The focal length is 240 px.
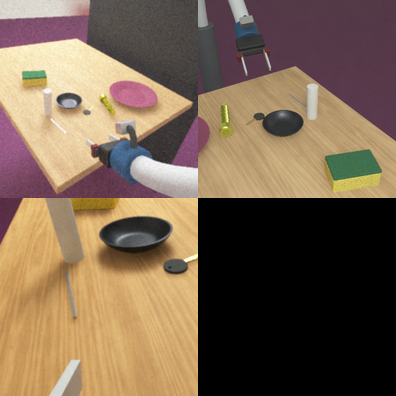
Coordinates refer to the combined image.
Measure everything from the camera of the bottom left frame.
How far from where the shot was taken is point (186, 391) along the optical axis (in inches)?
5.95

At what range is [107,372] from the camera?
17.5cm

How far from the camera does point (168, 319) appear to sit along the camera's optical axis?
20.3cm

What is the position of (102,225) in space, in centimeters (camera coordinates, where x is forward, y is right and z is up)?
(38.9, 0.8, 11.5)

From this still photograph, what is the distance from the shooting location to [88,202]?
0.448 metres

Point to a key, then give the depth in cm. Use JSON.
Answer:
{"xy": [179, 264], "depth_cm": 25.7}

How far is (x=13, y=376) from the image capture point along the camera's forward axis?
0.191 m

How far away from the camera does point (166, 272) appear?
25.6cm

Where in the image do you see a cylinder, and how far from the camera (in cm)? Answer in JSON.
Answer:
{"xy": [64, 222], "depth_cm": 27.6}

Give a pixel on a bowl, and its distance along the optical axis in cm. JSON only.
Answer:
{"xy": [136, 233], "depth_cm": 33.6}

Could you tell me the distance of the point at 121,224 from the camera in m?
0.341

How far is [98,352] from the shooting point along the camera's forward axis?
0.191m
